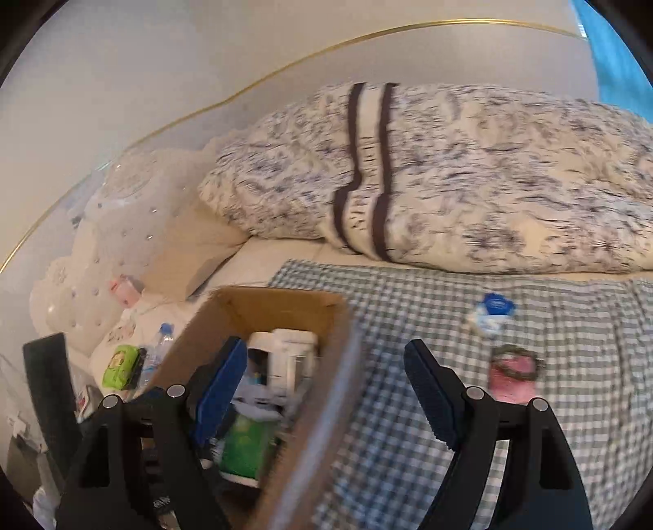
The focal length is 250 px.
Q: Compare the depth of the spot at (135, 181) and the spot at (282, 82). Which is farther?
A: In terms of distance to the camera, between the spot at (135, 181) and the spot at (282, 82) the larger belongs to the spot at (282, 82).
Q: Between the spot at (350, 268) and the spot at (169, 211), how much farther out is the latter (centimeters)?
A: From the viewpoint, the spot at (169, 211) is farther than the spot at (350, 268) by approximately 46.0 centimeters.
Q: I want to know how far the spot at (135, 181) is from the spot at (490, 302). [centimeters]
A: The vector from the spot at (135, 181) to the spot at (490, 302) has a length of 133.5 centimeters.
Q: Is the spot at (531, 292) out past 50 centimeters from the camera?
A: No.
